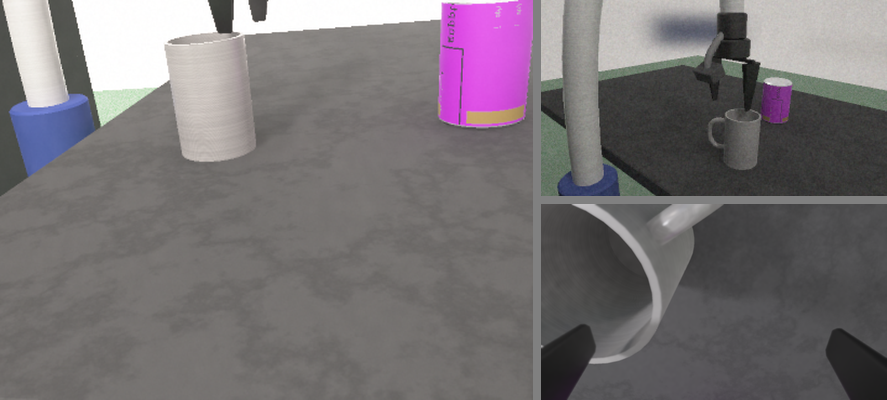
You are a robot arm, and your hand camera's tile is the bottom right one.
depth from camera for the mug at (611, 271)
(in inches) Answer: approx. 5.9 inches
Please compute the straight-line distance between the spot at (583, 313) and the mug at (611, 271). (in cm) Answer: approx. 4.9 centimetres
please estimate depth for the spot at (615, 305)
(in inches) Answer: approx. 5.0 inches
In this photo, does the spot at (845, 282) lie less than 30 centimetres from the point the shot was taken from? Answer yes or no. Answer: yes
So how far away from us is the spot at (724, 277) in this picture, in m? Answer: approx. 0.173 metres
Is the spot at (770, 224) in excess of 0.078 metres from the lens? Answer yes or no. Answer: yes
